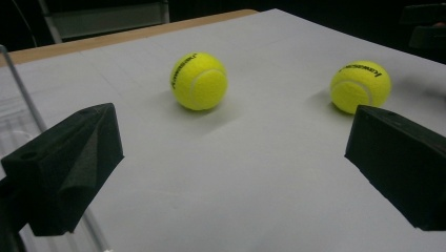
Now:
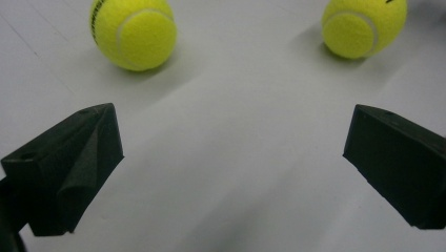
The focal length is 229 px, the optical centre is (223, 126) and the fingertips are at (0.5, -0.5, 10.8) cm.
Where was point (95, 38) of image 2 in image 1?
[173, 84]
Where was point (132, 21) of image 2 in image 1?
[203, 75]
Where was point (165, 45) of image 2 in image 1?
[220, 93]
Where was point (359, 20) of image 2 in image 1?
[357, 86]
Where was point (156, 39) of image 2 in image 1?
[216, 88]
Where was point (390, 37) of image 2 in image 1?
[381, 99]
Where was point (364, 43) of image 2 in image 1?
[362, 102]
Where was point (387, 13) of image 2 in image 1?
[377, 83]
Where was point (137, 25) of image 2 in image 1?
[206, 78]
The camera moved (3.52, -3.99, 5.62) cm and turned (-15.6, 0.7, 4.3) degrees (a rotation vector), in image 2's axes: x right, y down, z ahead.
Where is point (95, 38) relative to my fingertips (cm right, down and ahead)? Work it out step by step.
Same point in image 1: (173, 84)
Lens distortion: small
Corrected for the turn = (173, 84) rotated by (15.6, -0.7, -4.3) degrees = (160, 19)
Parallax in x = 160 − 95 = 65 px
Pixels from centre = 160 − 223 = -63 px
Depth = (focal length × move right − pixels from centre × move ahead) / parallax = (229 × 3.52 − (-63) × 5.62) / 65 = (806.08 − (-354.06)) / 65 = 1160.14 / 65 = 17.8 cm
Right of the camera = (x − centre x) × depth / focal length = (95 − 223) × 17.8 / 229 = -9.9 cm
Down from the camera = (y − centre y) × depth / focal length = (38 − 126) × 17.8 / 229 = -6.8 cm
Offset = (right, down, depth) − fingertips = (-9.9, -6.8, 17.8) − (0.5, -0.5, 10.8) = (-10.4, -6.3, 7.0) cm
Between the fingers? no
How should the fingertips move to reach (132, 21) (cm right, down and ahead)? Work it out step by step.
Same point in image 1: (203, 75)
Lens distortion: small
Corrected for the turn = (203, 75) rotated by (15.6, -0.7, -4.3) degrees = (191, 5)
Parallax in x = 191 − 132 = 59 px
Pixels from centre = 191 − 223 = -32 px
Depth = (focal length × move right − pixels from centre × move ahead) / parallax = (229 × 3.52 − (-32) × 5.62) / 59 = (806.08 − (-179.84)) / 59 = 985.92 / 59 = 16.7 cm
Right of the camera = (x − centre x) × depth / focal length = (132 − 223) × 16.7 / 229 = -6.6 cm
Down from the camera = (y − centre y) × depth / focal length = (21 − 126) × 16.7 / 229 = -7.7 cm
Offset = (right, down, depth) − fingertips = (-6.6, -7.7, 16.7) − (0.5, -0.5, 10.8) = (-7.1, -7.2, 5.9) cm
Between the fingers? no
